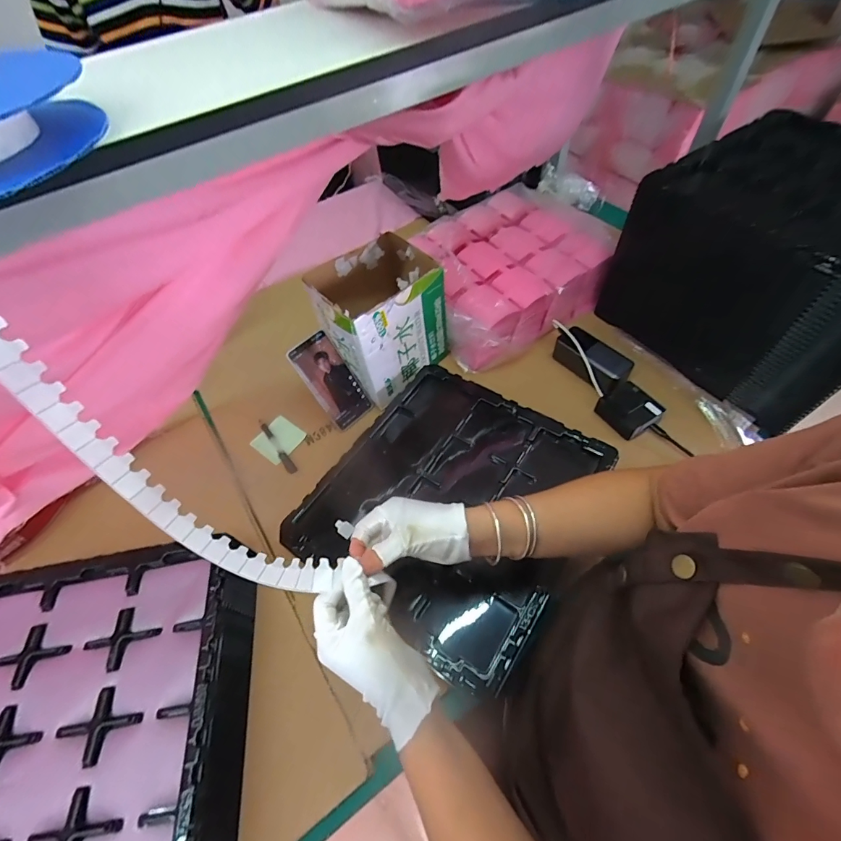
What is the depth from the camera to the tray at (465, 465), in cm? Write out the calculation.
Opposite edges: (599, 440), (450, 684)
Physical size across the line of sight ≈ 40.8 cm
Apparent size = √((599 - 450)² + (684 - 440)²) = 286 px
Focal length ≈ 400 px
Depth = focal length · physical size / apparent size = 400 · 40.8 / 286 = 57.1 cm
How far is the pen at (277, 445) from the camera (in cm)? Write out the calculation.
Opposite edges: (262, 422), (294, 473)
Physical size across the line of sight ≈ 10.7 cm
Apparent size = √((294 - 262)² + (473 - 422)²) = 60 px
Depth = focal length · physical size / apparent size = 400 · 10.7 / 60 = 71.3 cm
